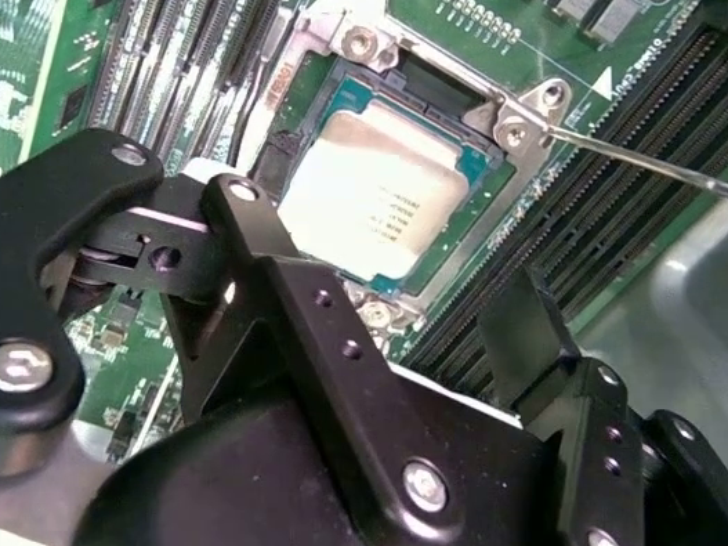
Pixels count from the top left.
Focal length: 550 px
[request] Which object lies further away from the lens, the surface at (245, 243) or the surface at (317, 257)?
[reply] surface at (317, 257)
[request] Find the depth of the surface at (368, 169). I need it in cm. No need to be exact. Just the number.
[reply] 15
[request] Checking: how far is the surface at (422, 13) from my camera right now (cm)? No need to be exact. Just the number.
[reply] 13
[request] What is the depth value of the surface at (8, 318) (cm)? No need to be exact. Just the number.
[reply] 6
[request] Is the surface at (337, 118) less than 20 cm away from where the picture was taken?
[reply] yes
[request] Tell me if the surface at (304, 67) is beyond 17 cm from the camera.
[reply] no
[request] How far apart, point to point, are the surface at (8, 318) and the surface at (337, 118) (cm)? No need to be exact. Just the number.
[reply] 10
